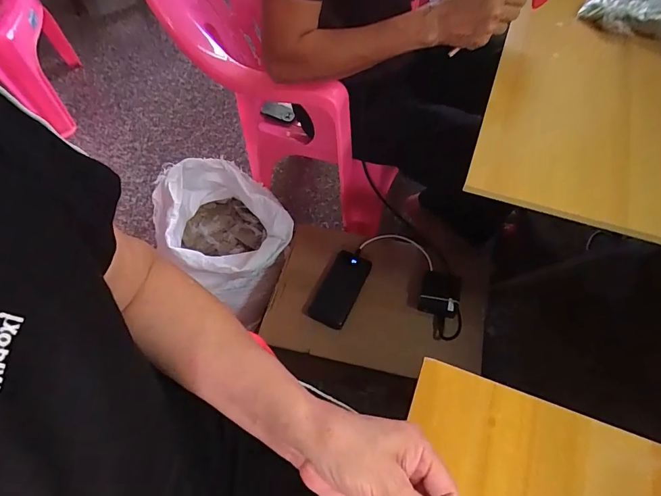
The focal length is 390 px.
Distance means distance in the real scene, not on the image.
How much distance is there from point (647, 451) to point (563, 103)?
0.446 m

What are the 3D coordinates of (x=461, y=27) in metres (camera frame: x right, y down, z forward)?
(0.174, -0.293, 0.513)

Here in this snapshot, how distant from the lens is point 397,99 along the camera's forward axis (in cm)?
65.8

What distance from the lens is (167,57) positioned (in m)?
1.521

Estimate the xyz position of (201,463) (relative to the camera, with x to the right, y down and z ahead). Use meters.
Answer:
(-0.108, 0.180, 0.324)

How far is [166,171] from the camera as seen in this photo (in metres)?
0.830

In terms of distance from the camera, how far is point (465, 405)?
36.9 cm

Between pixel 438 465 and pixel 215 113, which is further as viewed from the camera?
pixel 215 113

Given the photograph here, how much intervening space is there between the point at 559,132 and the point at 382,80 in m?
0.270

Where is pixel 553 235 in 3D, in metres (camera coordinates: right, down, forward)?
(0.483, -0.027, 0.839)

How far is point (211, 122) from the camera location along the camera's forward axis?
1313 mm

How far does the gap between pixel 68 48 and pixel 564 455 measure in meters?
1.966

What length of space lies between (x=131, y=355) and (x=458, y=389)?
29.1 cm

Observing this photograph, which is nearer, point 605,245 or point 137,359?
point 137,359

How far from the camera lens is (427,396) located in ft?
1.231

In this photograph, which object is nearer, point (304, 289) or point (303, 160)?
point (304, 289)

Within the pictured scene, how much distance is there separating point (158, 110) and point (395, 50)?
1123 mm

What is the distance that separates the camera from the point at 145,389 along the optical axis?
258mm

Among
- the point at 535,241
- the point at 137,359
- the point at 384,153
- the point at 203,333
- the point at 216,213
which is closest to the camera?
the point at 137,359

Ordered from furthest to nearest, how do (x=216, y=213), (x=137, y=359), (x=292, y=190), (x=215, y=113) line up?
1. (x=215, y=113)
2. (x=292, y=190)
3. (x=216, y=213)
4. (x=137, y=359)

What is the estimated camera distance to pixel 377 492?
0.253 m

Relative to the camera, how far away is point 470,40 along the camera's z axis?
1.744 ft

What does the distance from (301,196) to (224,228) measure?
0.257 m
